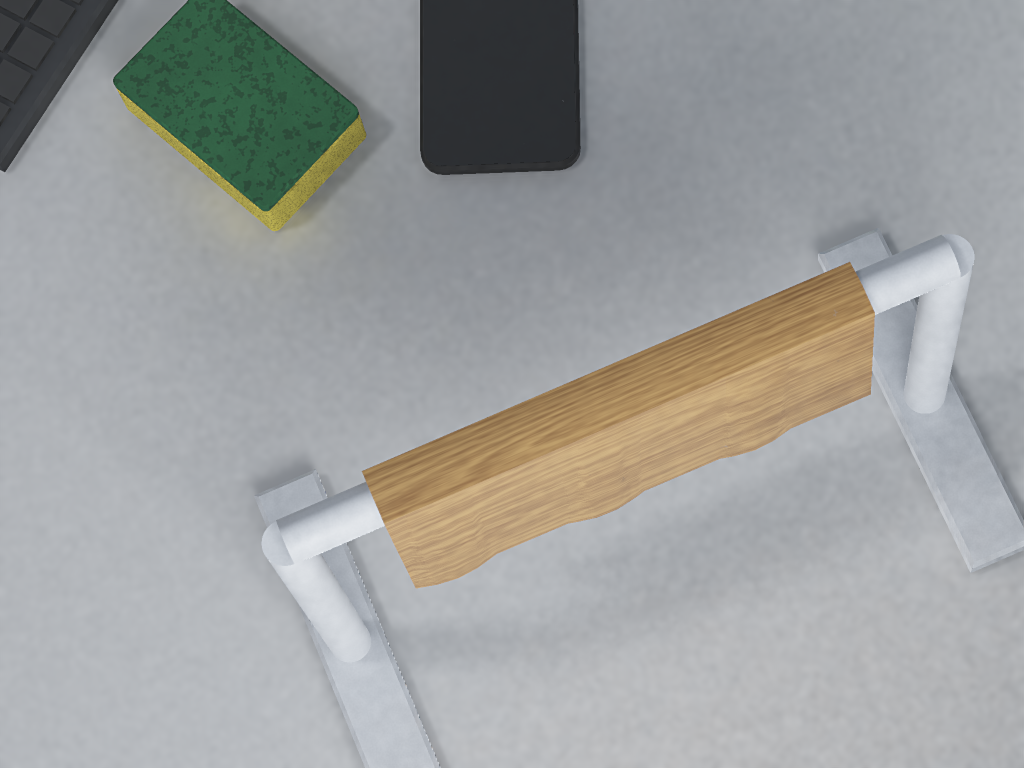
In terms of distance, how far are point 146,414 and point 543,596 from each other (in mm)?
202

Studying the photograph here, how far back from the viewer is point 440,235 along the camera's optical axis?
4.431 feet

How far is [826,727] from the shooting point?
127.0cm

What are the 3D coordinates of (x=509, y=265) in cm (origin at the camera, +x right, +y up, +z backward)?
(-0.1, 5.4, -134.4)

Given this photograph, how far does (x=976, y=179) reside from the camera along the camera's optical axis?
1.337 meters

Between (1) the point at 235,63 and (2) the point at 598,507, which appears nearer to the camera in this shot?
(2) the point at 598,507

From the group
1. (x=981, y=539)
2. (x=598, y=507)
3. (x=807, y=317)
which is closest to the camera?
(x=807, y=317)

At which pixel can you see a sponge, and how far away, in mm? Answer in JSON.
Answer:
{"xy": [241, 108], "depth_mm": 1341}

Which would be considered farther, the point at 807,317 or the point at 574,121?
the point at 574,121

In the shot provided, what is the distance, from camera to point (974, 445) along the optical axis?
128.9cm

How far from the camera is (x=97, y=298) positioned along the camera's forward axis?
135.5 centimetres

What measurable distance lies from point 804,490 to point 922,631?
82 millimetres

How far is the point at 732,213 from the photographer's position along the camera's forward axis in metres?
1.342

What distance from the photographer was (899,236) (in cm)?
133.2

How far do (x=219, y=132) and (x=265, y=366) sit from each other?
0.109m

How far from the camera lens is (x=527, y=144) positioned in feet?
4.433

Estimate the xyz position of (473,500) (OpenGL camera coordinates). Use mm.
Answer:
(-15, -45, -1118)

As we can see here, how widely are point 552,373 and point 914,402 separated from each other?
0.164 meters
